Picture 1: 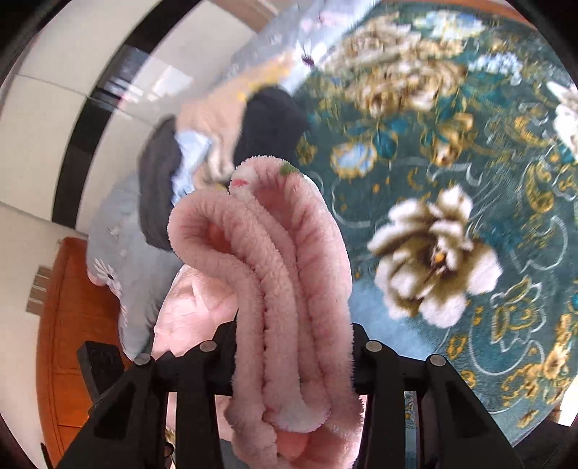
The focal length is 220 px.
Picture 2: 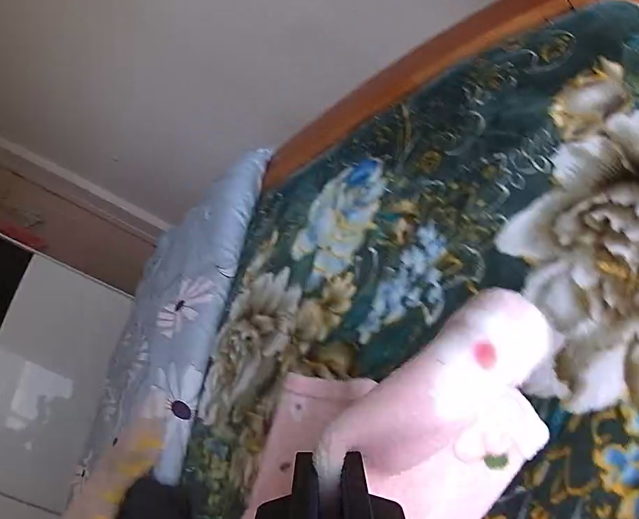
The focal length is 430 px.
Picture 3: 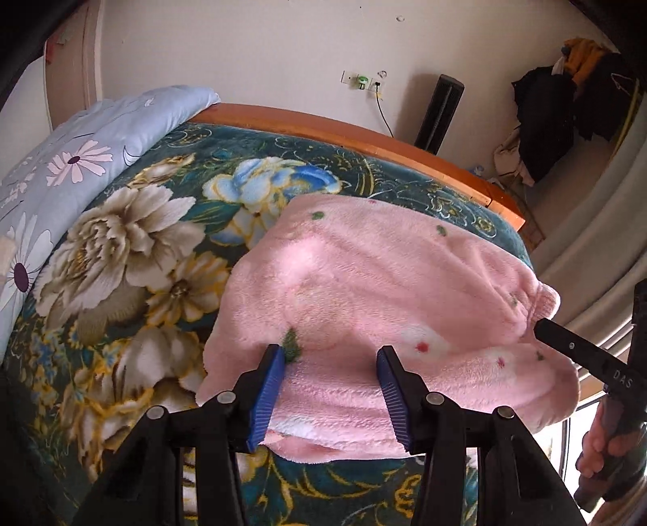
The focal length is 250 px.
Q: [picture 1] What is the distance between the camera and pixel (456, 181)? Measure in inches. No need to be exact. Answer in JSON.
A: {"answer_in": 8}
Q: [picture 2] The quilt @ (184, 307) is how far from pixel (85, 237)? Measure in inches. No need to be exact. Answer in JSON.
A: {"answer_in": 117}
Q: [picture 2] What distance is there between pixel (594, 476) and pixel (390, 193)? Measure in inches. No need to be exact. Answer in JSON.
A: {"answer_in": 15}
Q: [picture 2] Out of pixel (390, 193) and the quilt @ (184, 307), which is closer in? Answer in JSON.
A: {"answer": "pixel (390, 193)"}
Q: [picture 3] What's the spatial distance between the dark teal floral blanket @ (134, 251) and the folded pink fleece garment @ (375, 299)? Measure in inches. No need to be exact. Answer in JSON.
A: {"answer_in": 10}
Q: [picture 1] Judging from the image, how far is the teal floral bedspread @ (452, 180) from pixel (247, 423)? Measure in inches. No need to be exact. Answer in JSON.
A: {"answer_in": 12}
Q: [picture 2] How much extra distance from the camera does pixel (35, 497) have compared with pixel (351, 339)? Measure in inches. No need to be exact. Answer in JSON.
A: {"answer_in": 33}
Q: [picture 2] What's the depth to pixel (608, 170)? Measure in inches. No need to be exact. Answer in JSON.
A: {"answer_in": 11}
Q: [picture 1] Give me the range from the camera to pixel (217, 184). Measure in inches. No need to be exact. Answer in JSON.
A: {"answer_in": 16}
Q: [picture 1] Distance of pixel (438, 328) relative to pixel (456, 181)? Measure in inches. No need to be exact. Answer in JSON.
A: {"answer_in": 7}
